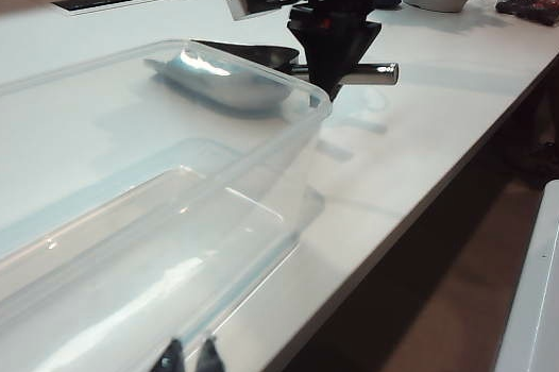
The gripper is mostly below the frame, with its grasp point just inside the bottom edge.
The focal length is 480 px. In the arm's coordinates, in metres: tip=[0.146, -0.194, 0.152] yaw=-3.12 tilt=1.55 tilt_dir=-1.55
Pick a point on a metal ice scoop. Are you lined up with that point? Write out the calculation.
Metal ice scoop: pixel (222, 80)
Going straight down, the gripper lands: below the picture
Gap right in the picture ≈ -0.002 m
Gap up in the picture ≈ 0.264 m
Picture right, in the arm's axes = (cos(yaw), sin(yaw)) = (cos(-3.12), sin(-3.12)) = (-1.000, -0.022)
Picture up, in the arm's axes = (-sin(yaw), cos(yaw)) = (0.022, -1.000)
Move = gap right × picture right + gap up × picture up = -0.002 × (-1.000, -0.022) + 0.264 × (0.022, -1.000) = (0.008, -0.264) m
New position = tip + move = (0.146, -0.194) + (0.008, -0.264) = (0.154, -0.458) m
Length of the move = √(0.008² + (-0.264)²) = 0.264 m
Lined up (within 0.02 m)? 0.264 ≥ 0.02, so no
